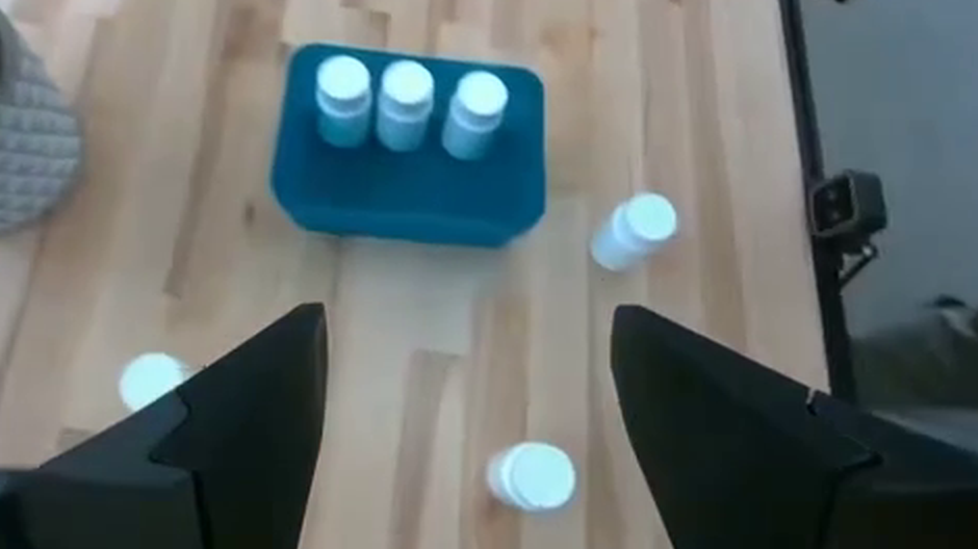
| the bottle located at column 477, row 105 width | 3.7 centimeters |
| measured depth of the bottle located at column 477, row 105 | 47.5 centimeters |
